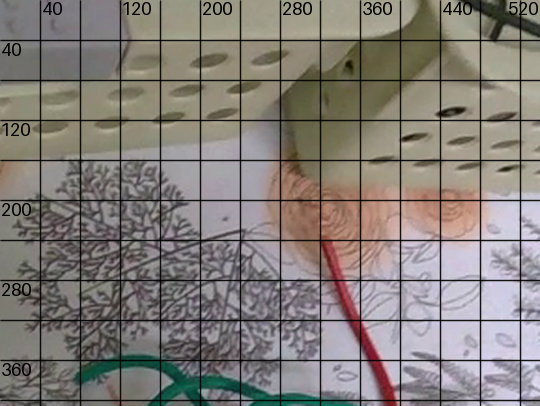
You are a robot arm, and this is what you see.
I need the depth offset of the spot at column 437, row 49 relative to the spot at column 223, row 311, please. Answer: -4.8 centimetres.
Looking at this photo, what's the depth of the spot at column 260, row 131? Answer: 21.9 centimetres.
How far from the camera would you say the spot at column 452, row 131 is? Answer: 18.4 centimetres.
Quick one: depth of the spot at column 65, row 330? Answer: 17.7 centimetres.
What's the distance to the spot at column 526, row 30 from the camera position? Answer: 25.8 centimetres.
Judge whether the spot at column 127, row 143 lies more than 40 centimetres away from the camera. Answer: No.
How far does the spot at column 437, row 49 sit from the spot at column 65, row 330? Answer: 10.8 centimetres.
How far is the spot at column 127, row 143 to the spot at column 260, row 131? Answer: 4.4 centimetres.
